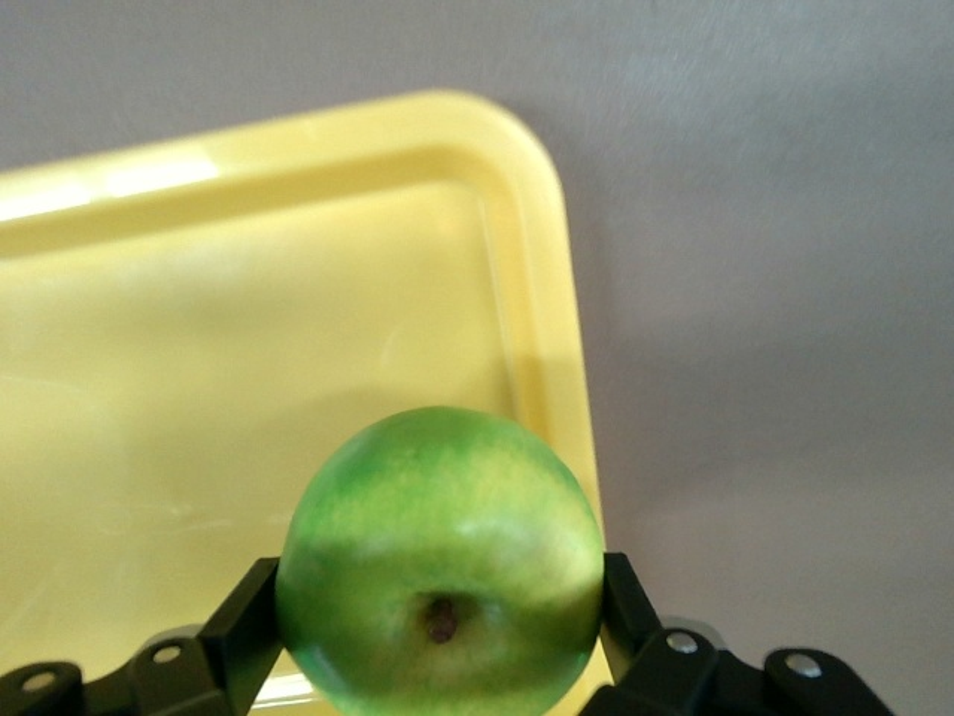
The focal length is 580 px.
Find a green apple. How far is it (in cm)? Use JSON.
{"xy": [438, 588], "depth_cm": 12.0}
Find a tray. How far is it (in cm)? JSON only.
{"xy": [224, 299], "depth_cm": 19.9}
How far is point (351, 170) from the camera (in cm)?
17.4
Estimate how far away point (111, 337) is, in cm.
20.4
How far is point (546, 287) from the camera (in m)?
0.17
